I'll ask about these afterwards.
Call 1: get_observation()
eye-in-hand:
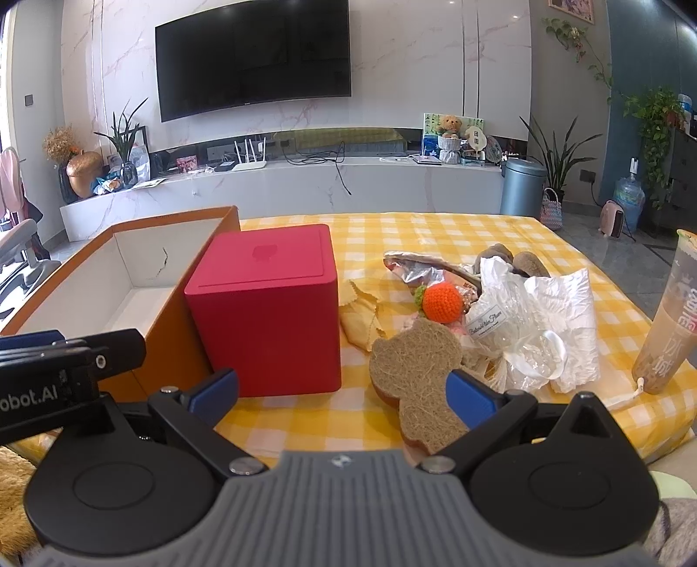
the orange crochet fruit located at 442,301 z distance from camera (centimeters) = 31.3
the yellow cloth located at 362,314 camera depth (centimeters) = 37.4
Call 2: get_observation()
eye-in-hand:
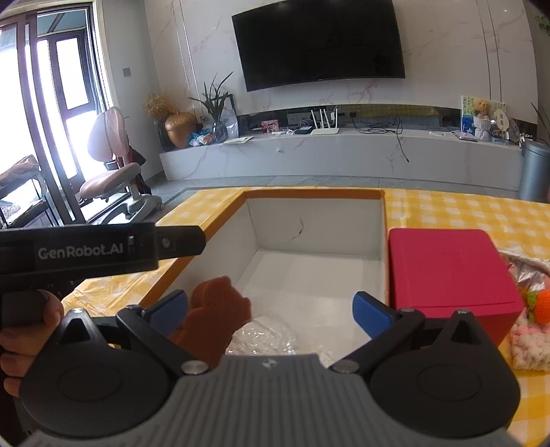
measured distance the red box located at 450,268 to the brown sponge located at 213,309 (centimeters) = 23.4
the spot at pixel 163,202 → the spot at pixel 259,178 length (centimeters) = 79.9
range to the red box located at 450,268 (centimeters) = 18.3
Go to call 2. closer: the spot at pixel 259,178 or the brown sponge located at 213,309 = brown sponge located at 213,309
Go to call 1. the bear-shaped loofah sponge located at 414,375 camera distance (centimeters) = 24.6
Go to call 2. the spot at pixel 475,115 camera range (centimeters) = 121.3
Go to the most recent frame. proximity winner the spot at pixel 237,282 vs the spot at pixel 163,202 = spot at pixel 237,282
